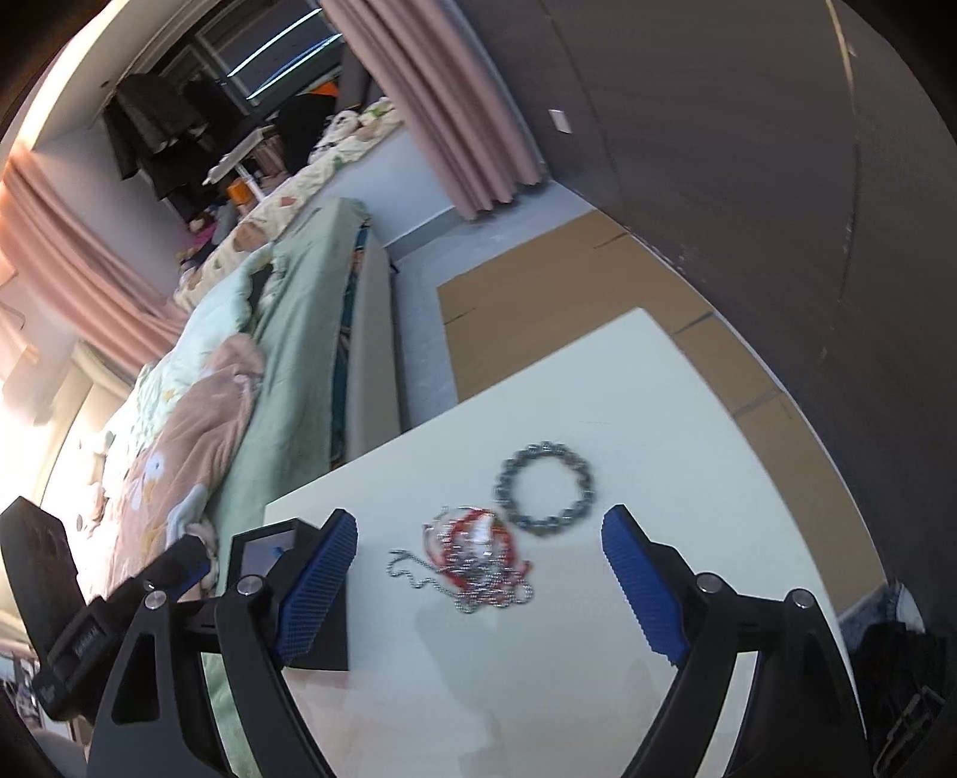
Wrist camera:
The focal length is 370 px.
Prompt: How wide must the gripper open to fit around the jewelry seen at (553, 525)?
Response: 2.5 inches.

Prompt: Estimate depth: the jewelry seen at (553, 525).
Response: 8.6 inches.

